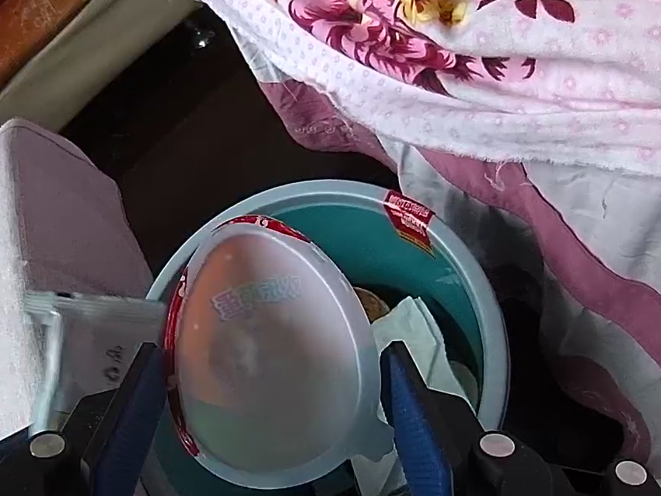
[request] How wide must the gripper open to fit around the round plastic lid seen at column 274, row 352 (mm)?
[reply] 51mm.
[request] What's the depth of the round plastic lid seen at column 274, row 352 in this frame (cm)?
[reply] 12.7cm.
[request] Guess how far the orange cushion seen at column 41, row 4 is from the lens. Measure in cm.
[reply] 94.9cm.
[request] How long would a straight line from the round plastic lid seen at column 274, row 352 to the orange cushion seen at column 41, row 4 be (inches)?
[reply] 45.1in.
